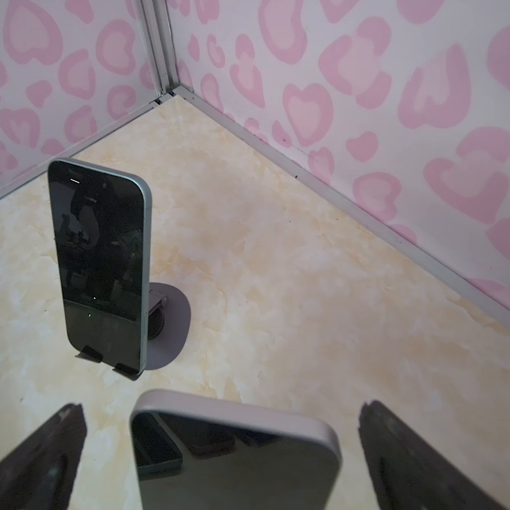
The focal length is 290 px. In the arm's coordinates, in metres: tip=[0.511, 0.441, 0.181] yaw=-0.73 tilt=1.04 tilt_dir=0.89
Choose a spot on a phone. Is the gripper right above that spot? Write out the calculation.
Phone: at (238, 460)
Where the gripper would land: (220, 419)
Offset right in the picture ≈ 0.005 m
Offset up in the picture ≈ -0.010 m
Picture right, in the arm's axes = (cos(yaw), sin(yaw)) = (cos(-0.73), sin(-0.73)) = (0.745, -0.667)
Picture up, in the arm's axes = (-sin(yaw), cos(yaw)) = (0.667, 0.745)
Move = offset right × picture right + offset up × picture up = 0.005 × (0.745, -0.667) + (-0.010) × (0.667, 0.745) = (-0.003, -0.011) m
Goal = tip + move = (0.511, 0.441) + (-0.003, -0.011) = (0.508, 0.430) m
Distance to move = √((-0.003)² + (-0.011)²) = 0.011 m
Lined up (within 0.02 m)? 0.011 < 0.02, so yes
